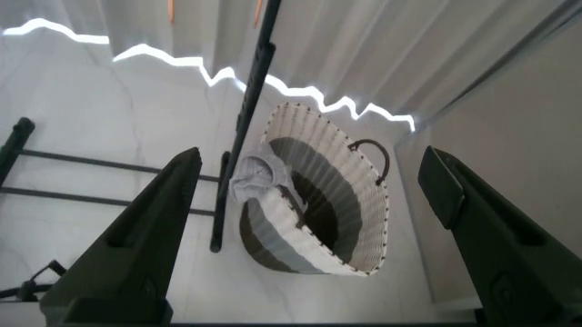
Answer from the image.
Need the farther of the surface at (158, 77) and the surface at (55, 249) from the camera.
Farther: the surface at (158, 77)
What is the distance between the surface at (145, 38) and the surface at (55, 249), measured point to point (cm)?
They're about 93.5 cm apart.
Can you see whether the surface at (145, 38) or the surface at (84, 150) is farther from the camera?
The surface at (145, 38) is deeper.
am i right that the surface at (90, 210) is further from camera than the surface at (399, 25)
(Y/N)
N
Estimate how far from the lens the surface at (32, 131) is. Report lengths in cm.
The surface at (32, 131) sits about 105.6 cm away.
